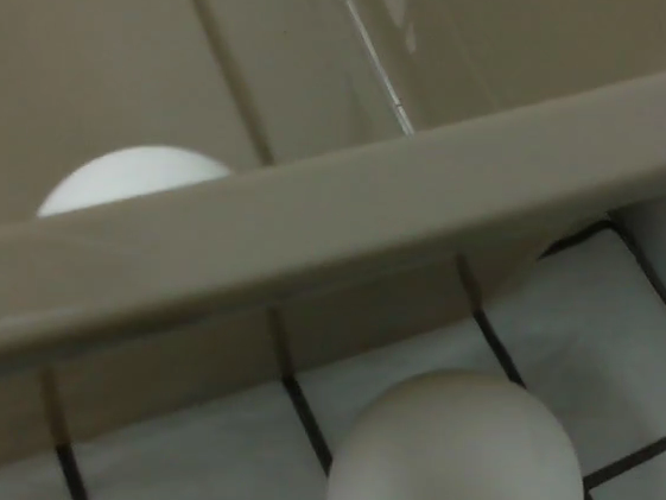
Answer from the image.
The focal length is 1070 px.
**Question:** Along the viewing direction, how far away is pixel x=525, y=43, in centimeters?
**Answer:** 20.3 centimeters

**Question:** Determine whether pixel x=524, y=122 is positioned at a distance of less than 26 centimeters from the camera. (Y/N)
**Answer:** Y

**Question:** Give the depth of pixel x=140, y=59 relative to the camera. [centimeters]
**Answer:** 23.7 centimeters

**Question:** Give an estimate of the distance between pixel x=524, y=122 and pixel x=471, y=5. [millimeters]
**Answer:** 107 millimeters

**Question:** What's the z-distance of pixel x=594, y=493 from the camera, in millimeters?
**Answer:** 190 millimeters

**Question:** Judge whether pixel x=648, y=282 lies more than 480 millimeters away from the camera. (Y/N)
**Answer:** N

